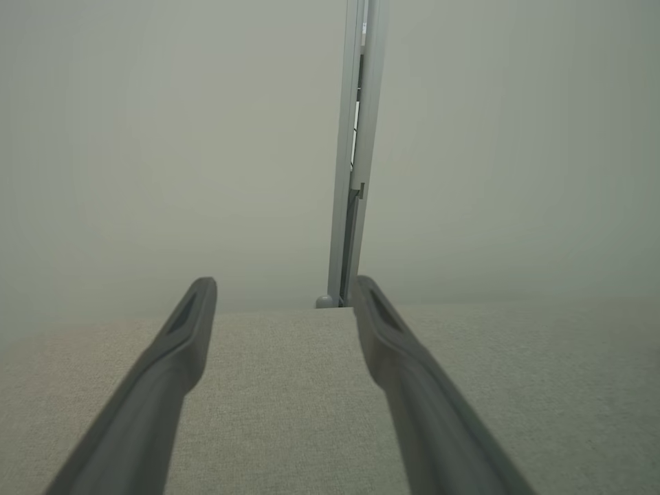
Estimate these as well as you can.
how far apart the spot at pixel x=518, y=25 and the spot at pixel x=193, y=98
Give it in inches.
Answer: 24.9 inches
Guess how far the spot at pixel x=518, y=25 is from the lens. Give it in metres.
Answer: 0.682 metres
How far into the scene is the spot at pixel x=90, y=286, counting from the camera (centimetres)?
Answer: 70.6 centimetres
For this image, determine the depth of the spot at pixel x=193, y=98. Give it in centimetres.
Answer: 61.6 centimetres
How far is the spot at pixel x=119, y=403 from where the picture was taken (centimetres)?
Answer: 5.8 centimetres
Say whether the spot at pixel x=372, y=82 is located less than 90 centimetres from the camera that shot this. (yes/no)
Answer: yes
